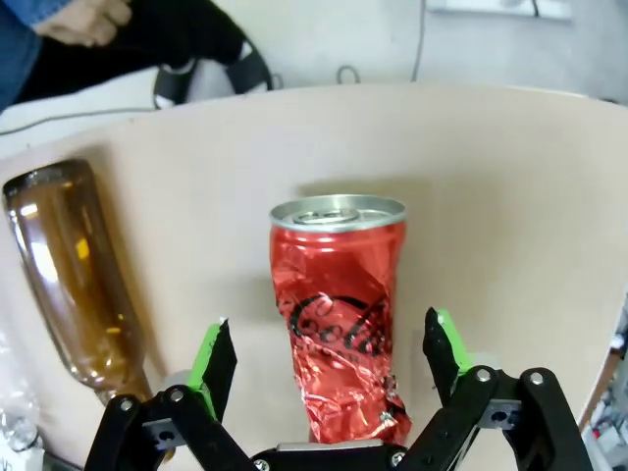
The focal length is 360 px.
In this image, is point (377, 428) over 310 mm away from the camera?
No.
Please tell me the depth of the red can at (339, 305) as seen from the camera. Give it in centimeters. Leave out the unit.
12.6
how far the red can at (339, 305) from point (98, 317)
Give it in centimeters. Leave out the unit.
14.6
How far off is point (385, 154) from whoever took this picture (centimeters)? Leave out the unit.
15.3
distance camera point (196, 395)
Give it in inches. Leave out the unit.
3.8
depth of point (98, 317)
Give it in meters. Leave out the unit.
0.182
